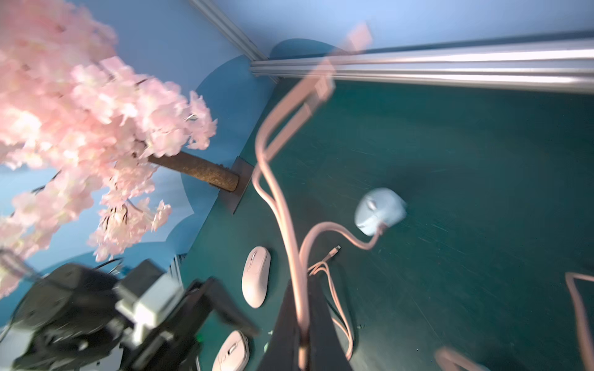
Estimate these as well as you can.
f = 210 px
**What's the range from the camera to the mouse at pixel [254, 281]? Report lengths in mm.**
Around 428 millimeters

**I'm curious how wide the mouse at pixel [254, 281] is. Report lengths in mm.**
Around 56 millimeters

